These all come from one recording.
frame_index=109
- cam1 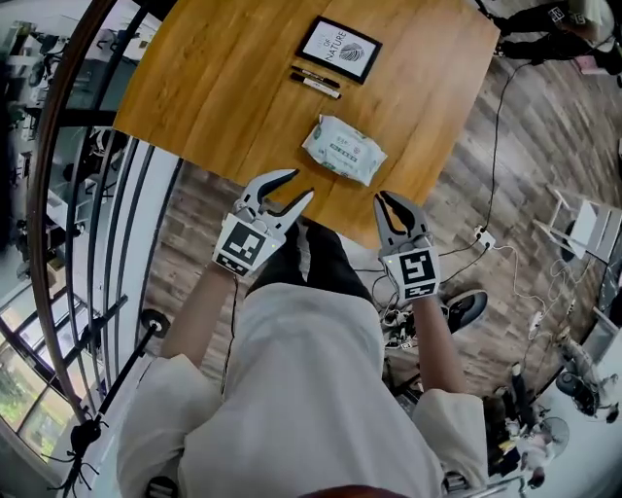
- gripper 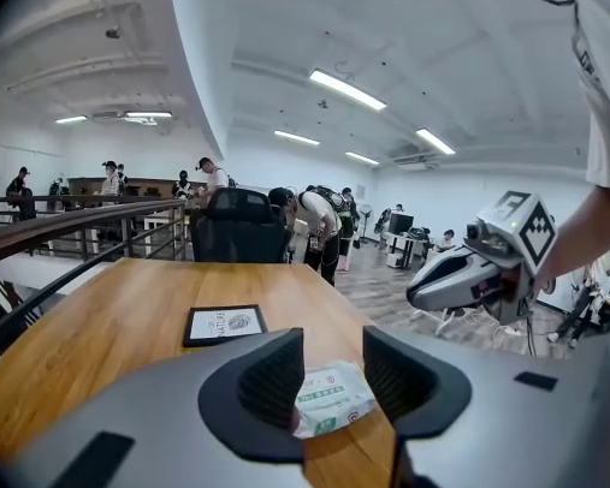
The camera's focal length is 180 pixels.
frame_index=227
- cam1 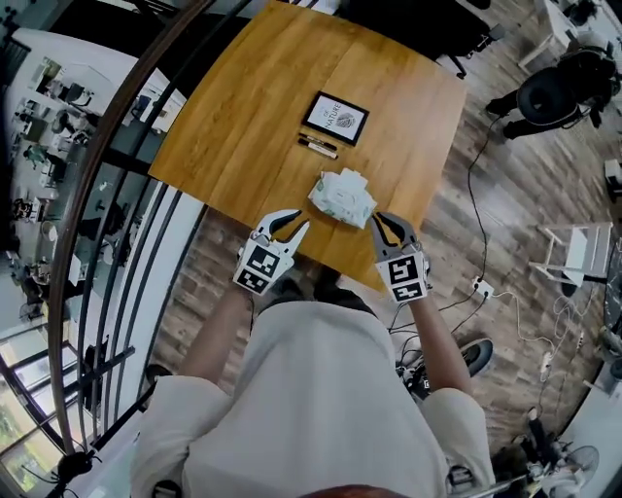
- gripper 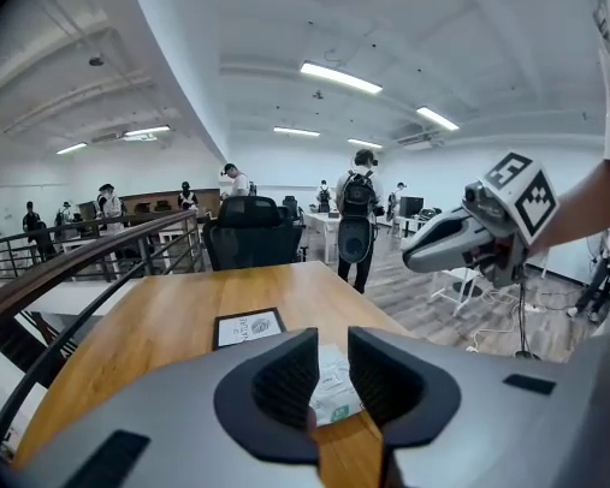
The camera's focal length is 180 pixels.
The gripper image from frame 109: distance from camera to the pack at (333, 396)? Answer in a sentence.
The pack at (333, 396) sits 0.24 meters from the camera.

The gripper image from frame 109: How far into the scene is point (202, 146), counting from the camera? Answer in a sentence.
Measured from the camera, point (202, 146) is 4.87 meters away.

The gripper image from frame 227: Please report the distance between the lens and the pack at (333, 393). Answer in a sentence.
The image puts the pack at (333, 393) at a depth of 0.27 meters.

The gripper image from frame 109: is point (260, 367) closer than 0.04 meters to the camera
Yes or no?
No.

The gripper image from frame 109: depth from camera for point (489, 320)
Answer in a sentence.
The scene depth at point (489, 320) is 1.64 meters.

